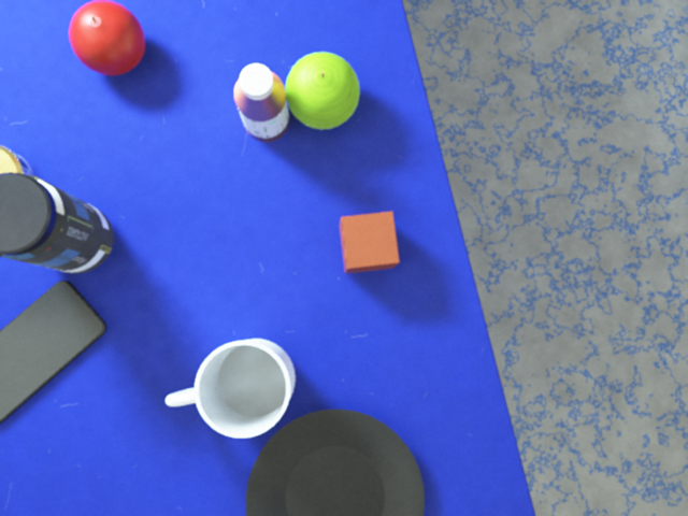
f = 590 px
Operator: Could you estimate how far the mug near [241, 387] is from the camera? Measure in centimetres. Just the number.
Robot: 61.7
Operator: Any idea how far the bottle near [261, 103] is from the jar near [51, 226]? Measure in centimetres. Just the number.
Robot: 21.8
Operator: Depth of the jar near [51, 226] from the viewer? Measure in centimetres. Just the number.
Robot: 49.2
